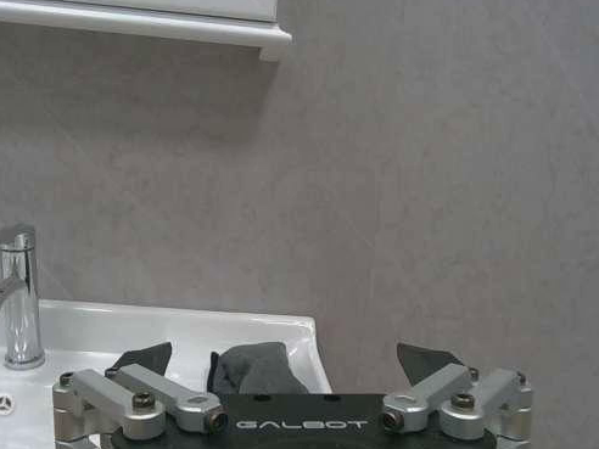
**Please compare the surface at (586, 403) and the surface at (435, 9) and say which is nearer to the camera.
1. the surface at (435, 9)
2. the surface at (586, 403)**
1. the surface at (435, 9)

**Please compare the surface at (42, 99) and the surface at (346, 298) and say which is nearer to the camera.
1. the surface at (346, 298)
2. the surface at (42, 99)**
2. the surface at (42, 99)

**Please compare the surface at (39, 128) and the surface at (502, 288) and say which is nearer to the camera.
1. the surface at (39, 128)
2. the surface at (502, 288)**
1. the surface at (39, 128)

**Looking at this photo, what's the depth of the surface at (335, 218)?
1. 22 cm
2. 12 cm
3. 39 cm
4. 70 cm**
4. 70 cm

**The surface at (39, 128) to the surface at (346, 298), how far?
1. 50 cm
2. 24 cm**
1. 50 cm

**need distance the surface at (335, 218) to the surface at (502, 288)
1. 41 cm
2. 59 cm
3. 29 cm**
3. 29 cm

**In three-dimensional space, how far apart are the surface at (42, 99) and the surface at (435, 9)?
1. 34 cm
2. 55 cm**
2. 55 cm

